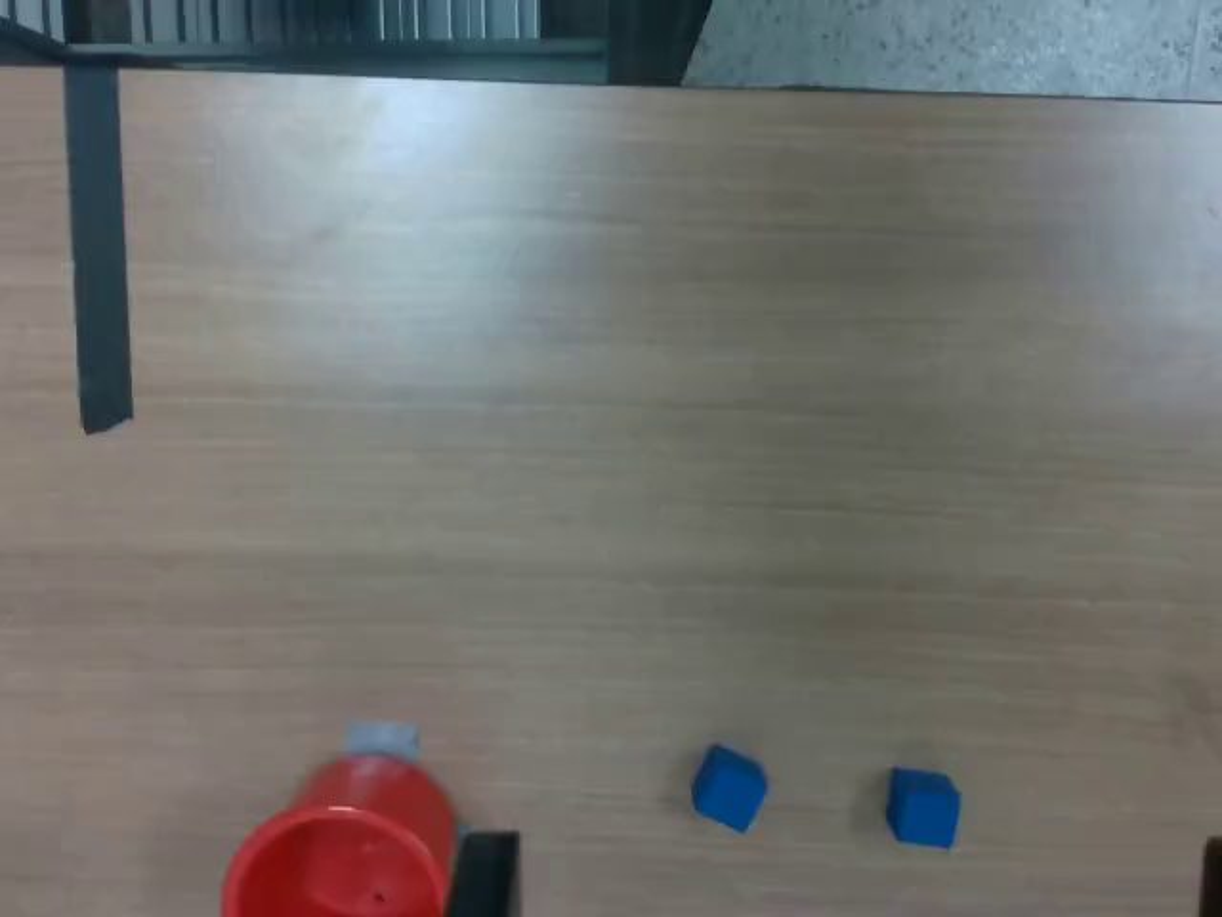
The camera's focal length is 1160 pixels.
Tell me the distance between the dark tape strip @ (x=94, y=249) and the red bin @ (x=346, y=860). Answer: around 300 millimeters
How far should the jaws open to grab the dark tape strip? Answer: around 24 millimeters
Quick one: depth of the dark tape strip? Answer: around 513 millimeters
